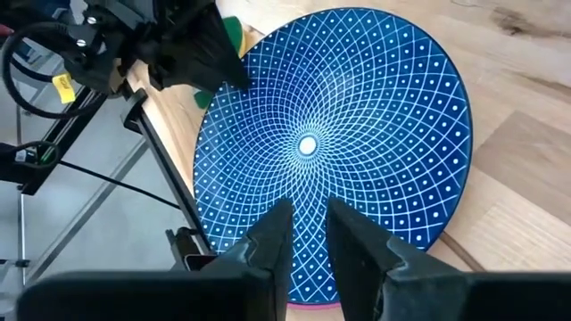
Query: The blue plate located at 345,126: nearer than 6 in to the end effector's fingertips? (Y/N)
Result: Y.
